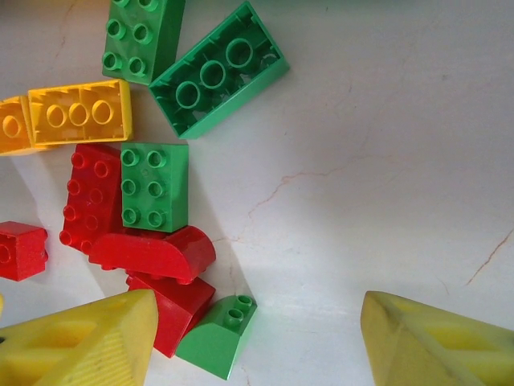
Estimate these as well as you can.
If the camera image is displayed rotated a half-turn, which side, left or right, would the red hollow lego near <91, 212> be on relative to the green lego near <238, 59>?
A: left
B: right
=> B
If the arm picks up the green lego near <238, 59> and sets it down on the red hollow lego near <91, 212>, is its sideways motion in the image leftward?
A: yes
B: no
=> A
